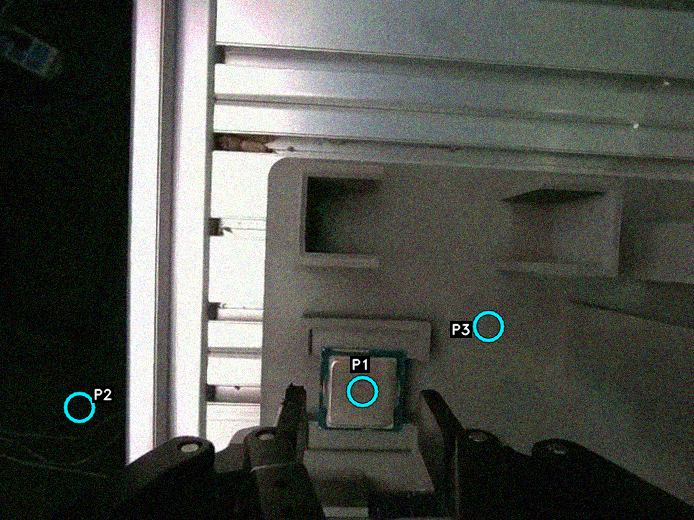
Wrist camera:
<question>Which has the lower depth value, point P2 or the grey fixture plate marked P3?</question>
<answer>The grey fixture plate marked P3</answer>
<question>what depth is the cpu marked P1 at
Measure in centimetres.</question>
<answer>18.8 centimetres</answer>
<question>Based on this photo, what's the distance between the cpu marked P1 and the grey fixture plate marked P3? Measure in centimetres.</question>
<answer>6.8 centimetres</answer>
